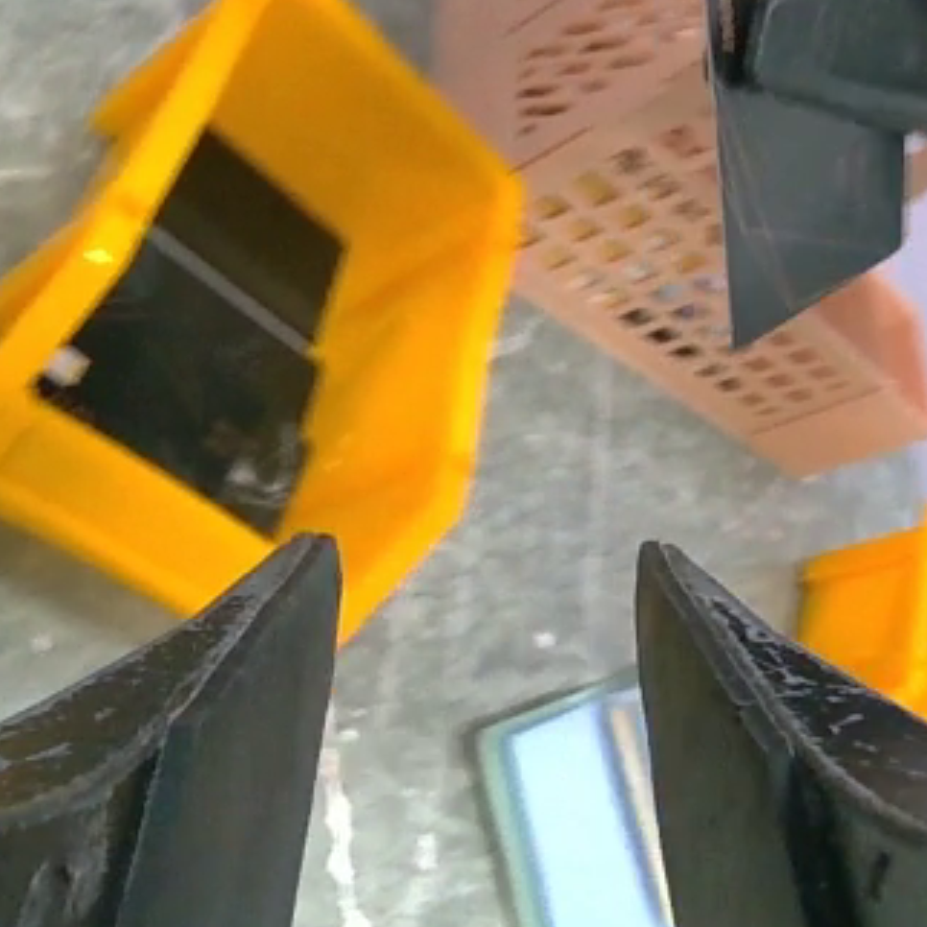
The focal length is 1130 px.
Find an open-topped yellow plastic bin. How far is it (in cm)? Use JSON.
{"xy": [240, 355], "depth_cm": 35.5}
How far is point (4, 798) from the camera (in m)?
0.066
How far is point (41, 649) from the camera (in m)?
0.290
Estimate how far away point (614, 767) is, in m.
0.436
